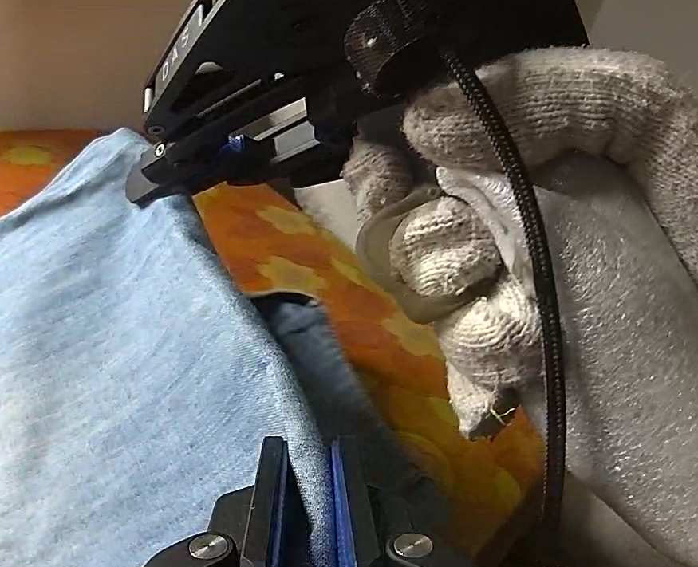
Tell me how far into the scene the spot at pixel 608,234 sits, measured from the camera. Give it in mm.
Roughly 111mm.
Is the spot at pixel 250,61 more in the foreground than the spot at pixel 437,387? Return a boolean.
True
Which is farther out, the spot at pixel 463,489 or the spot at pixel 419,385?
The spot at pixel 419,385.
